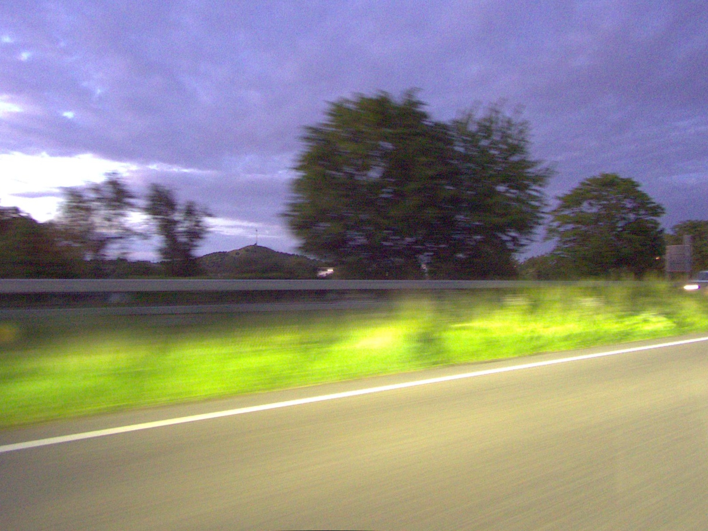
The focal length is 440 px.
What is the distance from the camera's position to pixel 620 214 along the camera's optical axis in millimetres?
43321

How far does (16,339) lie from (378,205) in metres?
19.1

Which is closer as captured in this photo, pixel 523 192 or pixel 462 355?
pixel 462 355

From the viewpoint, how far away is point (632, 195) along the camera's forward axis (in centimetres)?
3764

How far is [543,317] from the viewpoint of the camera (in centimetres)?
918

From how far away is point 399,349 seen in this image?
6312mm

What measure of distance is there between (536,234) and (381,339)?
25077mm

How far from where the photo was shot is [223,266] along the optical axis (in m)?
41.7

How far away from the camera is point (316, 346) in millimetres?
6547

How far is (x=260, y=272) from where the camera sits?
3296cm

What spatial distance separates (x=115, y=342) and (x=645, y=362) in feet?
26.5

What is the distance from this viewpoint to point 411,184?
81.4 feet

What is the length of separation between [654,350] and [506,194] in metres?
16.3

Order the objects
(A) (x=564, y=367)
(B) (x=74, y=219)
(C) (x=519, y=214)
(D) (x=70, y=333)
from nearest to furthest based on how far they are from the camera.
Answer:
(D) (x=70, y=333), (A) (x=564, y=367), (C) (x=519, y=214), (B) (x=74, y=219)

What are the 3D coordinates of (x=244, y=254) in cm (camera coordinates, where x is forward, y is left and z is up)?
(3380, 859, 81)

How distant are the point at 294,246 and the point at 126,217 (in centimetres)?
1316

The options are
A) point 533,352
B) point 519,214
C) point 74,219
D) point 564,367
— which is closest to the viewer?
point 564,367

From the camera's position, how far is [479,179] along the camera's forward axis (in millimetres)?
27588

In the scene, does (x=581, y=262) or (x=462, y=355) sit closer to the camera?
(x=462, y=355)

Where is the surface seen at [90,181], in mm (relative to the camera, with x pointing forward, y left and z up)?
(29277, 18281, 5627)

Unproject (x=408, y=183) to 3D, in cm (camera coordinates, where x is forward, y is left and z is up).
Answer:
(2365, -287, 420)

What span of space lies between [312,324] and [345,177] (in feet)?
50.7

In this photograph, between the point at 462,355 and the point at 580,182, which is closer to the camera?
the point at 462,355
